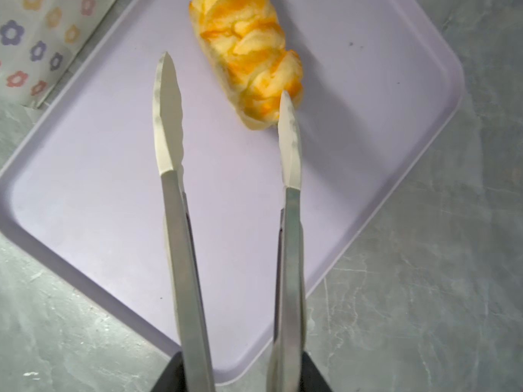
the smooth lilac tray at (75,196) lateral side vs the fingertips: left
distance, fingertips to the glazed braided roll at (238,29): 199 millimeters
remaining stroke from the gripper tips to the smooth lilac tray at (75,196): 145 millimeters
